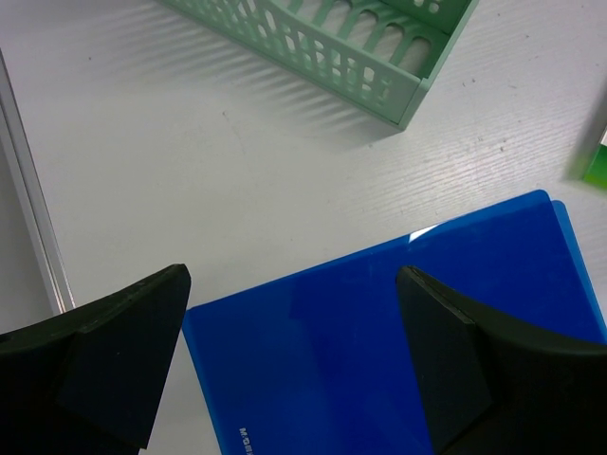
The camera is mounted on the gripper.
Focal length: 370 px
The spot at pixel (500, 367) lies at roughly 0.071 m from the camera.
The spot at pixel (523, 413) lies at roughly 0.064 m from the camera.
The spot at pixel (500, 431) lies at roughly 0.072 m from the camera.
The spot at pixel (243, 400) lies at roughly 0.305 m from the camera.
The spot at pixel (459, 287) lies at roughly 0.287 m from the camera.
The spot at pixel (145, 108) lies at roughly 0.315 m from the camera.
